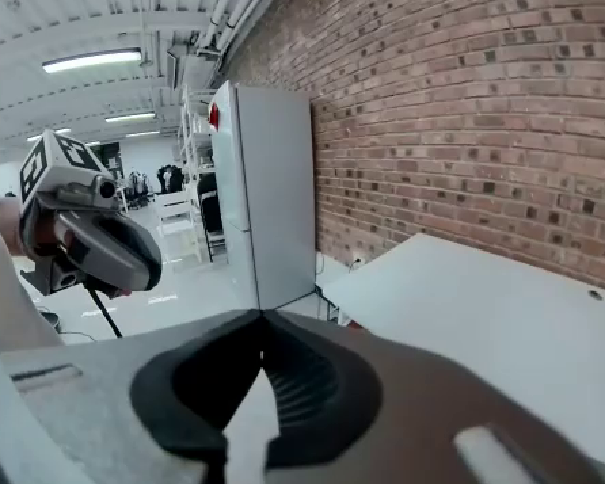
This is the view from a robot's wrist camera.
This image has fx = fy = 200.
the spot at pixel 394,45 distance from viewpoint (centimetres) ... 67
closer: the spot at pixel 232,258 or the spot at pixel 278,163 ... spot at pixel 278,163
the spot at pixel 320,201 distance to camera (centimetres) ... 146
